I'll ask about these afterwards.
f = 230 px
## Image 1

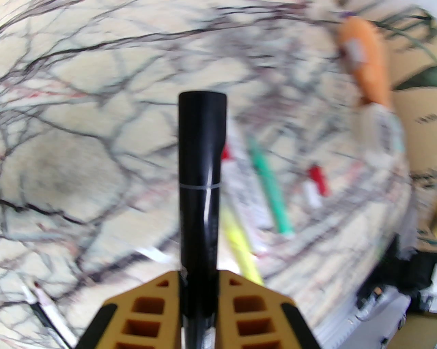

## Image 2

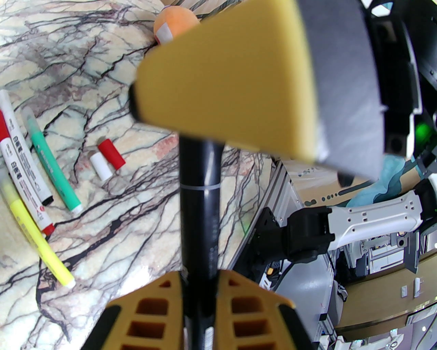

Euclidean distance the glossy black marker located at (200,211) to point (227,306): 1.3 inches
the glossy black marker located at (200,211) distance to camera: 2.8 inches
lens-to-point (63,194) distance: 7.8 inches
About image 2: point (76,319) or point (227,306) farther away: point (76,319)
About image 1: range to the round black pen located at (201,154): 2.7 inches
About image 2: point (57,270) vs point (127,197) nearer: point (57,270)
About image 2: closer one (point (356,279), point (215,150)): point (215,150)
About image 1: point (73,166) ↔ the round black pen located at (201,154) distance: 6.3 inches
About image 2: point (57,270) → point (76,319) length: 2.3 inches
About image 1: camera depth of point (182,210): 2.9 inches
